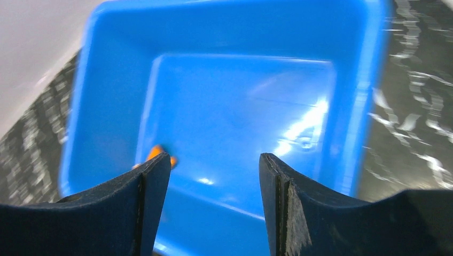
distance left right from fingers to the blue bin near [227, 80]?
1.3 cm right.
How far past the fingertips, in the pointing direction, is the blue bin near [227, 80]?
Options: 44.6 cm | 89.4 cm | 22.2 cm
22.2 cm
